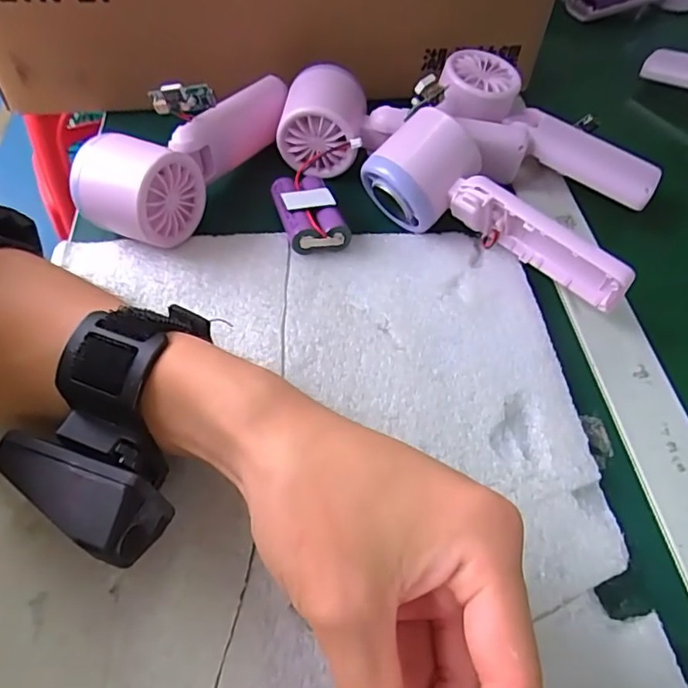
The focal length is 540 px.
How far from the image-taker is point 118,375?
0.643 feet

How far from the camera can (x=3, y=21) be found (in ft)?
1.17

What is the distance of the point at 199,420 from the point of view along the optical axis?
0.19m

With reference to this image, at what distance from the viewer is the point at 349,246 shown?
332mm

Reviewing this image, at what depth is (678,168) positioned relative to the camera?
0.50 m

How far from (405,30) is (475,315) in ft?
0.79

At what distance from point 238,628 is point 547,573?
12.7cm

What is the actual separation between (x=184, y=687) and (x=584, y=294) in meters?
0.28

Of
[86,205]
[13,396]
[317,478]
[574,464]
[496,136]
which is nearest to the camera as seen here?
[317,478]

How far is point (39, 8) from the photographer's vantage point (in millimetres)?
351

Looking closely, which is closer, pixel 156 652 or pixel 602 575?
pixel 156 652

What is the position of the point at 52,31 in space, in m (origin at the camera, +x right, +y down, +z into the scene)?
(-0.195, -0.209, 0.364)

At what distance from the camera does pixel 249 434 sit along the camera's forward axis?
0.17 meters

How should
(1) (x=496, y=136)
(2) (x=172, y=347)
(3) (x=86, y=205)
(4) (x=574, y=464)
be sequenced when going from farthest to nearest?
(1) (x=496, y=136) → (3) (x=86, y=205) → (4) (x=574, y=464) → (2) (x=172, y=347)

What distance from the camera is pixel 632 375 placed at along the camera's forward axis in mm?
302

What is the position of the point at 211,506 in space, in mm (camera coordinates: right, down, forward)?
(-58, 71, 238)

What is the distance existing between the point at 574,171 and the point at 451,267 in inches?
4.74

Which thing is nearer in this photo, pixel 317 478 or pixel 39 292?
pixel 317 478

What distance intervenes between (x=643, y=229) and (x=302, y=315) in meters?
0.40

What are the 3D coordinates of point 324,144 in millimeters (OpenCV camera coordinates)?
(-13, -134, 363)

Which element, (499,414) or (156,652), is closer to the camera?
(156,652)

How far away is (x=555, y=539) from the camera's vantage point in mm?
233

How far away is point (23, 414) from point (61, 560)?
6.2 centimetres
